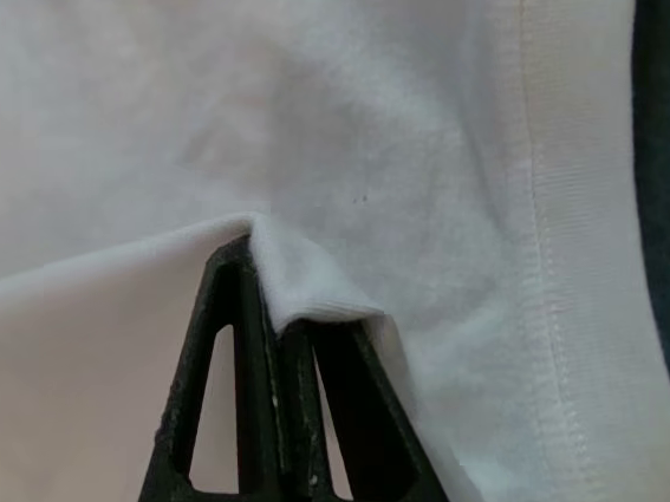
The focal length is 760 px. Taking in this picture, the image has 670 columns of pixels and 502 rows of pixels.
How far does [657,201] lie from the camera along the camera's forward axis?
182 millimetres

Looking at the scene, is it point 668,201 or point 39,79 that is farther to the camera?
point 39,79

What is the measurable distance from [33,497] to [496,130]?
0.523 ft

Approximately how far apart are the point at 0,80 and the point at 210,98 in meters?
0.093

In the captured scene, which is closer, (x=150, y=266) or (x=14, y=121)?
(x=150, y=266)

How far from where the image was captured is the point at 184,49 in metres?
0.215

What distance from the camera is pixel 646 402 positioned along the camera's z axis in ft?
0.526

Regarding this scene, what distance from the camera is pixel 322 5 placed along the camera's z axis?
0.194 meters

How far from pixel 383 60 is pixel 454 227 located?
42 millimetres

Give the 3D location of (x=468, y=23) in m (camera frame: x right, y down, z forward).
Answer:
(0.028, -0.049, 0.175)

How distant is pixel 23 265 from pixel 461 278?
14.5 centimetres

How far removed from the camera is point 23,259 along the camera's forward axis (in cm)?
23.8

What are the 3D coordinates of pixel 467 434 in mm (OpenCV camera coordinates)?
(27, 39, 167)

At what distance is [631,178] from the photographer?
0.556 ft

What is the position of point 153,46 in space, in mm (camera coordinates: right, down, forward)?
(-54, -60, 222)

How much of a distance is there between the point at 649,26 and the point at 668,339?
0.227ft

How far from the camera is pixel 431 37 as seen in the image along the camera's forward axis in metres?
0.179

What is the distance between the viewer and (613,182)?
0.170m

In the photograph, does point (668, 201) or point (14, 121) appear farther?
point (14, 121)

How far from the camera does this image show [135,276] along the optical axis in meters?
0.177
